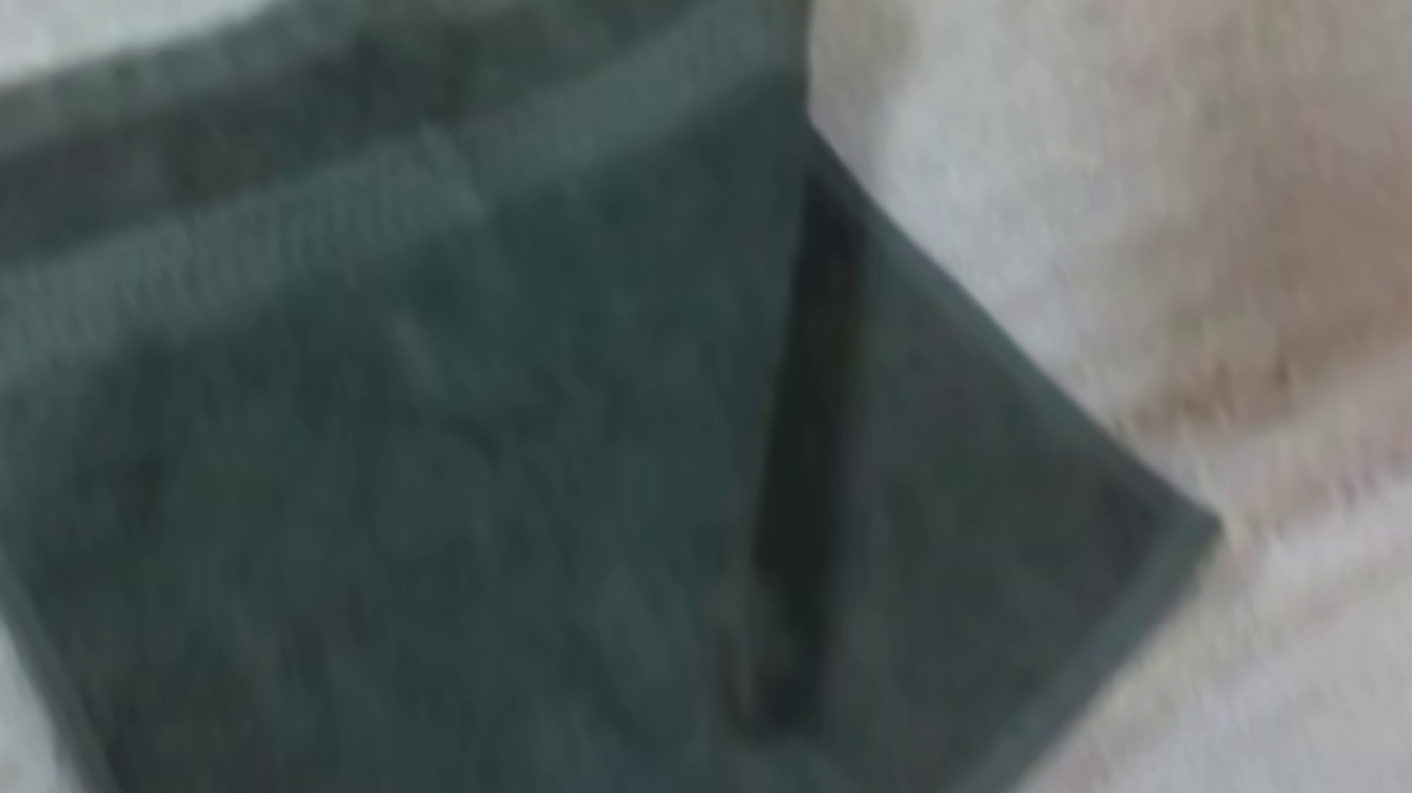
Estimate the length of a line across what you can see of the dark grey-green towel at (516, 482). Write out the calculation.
Actual size ~ 25.8 cm
Edge pixels: (59, 722), (929, 267)
Size in the image = sqrt((929 - 59)**2 + (722 - 267)**2) = 982 px
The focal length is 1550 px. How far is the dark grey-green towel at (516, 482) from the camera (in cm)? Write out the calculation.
Distance from the camera = focal length * actual size / size in the image = 1550 * 25.8 / 982 = 40.7 cm
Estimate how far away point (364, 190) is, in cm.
40.0
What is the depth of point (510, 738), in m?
0.372
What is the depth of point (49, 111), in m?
0.384
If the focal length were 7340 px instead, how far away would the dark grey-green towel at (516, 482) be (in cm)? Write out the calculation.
Distance from the camera = focal length * actual size / size in the image = 7340 * 25.8 / 982 = 192.8 cm
